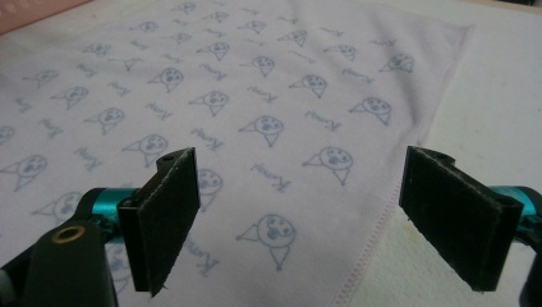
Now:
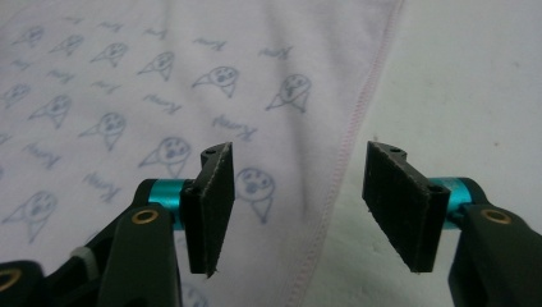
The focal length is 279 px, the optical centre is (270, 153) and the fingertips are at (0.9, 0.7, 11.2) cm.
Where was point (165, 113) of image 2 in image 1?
[306, 62]
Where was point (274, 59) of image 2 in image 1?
[381, 46]
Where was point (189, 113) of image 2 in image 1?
[323, 65]
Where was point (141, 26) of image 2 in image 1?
[274, 14]
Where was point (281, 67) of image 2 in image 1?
[388, 50]
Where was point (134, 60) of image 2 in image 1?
[273, 32]
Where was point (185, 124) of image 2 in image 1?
[321, 70]
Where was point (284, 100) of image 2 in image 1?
[392, 67]
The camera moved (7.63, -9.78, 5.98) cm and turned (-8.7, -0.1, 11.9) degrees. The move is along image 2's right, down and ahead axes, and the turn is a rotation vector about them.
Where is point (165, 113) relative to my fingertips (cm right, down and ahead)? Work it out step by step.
Match in image 1: (306, 62)
Lens distortion: small
With the camera's turn undone = (306, 62) rotated by (8.7, 0.1, -11.9) degrees = (283, 6)
Disparity in x = 283 - 165 = 118 px
Pixels from centre = 283 - 270 = 13 px
Depth = (focal length * move right - pixels from centre * move ahead) / disparity = (279 * 7.63 - 13 * 5.98) / 118 = (2128.77 - 77.74) / 118 = 2051.03 / 118 = 17.4 cm
Right of the camera = (x - centre x) * depth / focal length = (165 - 270) * 17.4 / 279 = -6.5 cm
Down from the camera = (y - centre y) * depth / focal length = (113 - 153) * 17.4 / 279 = -2.5 cm
Offset = (right, down, depth) - fingertips = (-6.5, -2.5, 17.4) - (0.9, 0.7, 11.2) = (-7.4, -3.2, 6.2) cm
If I closed now, would that point be between the fingertips? no
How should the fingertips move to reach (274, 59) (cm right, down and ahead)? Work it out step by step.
Match in image 1: (381, 46)
Lens distortion: small
With the camera's turn undone = (381, 46) rotated by (8.7, 0.1, -11.9) degrees = (360, -29)
Disparity in y = -29 - 59 = -88 px
Pixels from centre = -29 - 153 = -182 px
Depth = (focal length * move down - pixels from centre * move ahead) / disparity = (279 * (-9.78) - (-182) * 5.98) / (-88) = (-2728.62 - (-1088.36)) / (-88) = -1640.26 / (-88) = 18.6 cm
Right of the camera = (x - centre x) * depth / focal length = (274 - 270) * 18.6 / 279 = 0.3 cm
Down from the camera = (y - centre y) * depth / focal length = (59 - 153) * 18.6 / 279 = -6.3 cm
Offset = (right, down, depth) - fingertips = (0.3, -6.3, 18.6) - (0.9, 0.7, 11.2) = (-0.6, -7.0, 7.4) cm
If I closed now, would that point be between the fingertips? no
